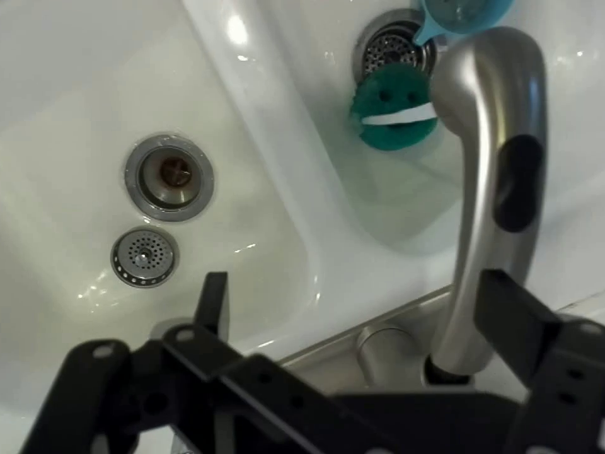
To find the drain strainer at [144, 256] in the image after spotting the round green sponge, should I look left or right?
left
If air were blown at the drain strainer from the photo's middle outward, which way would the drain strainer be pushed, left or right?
left
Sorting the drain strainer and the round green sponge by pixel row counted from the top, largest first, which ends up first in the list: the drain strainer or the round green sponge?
the drain strainer
